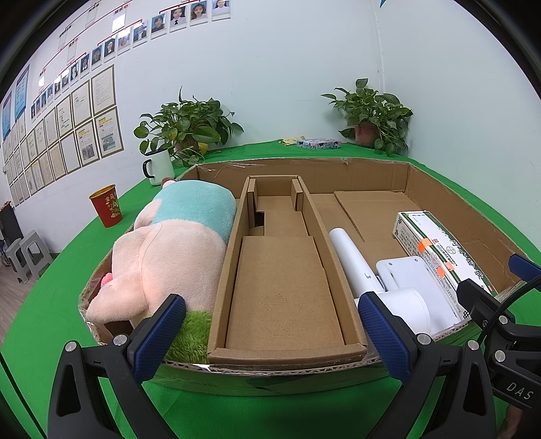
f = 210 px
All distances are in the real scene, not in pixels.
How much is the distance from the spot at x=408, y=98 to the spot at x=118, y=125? My estimate is 168.7 cm.
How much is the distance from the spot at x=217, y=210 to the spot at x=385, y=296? My estimate is 15.2 cm.
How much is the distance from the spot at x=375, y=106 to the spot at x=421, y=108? My estimate is 23.3 cm.
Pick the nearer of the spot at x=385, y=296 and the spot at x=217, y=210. It looks like the spot at x=385, y=296 is nearer.
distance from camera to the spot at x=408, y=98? Estimated at 68.7 cm.
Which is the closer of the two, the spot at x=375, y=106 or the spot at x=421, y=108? That would be the spot at x=421, y=108.
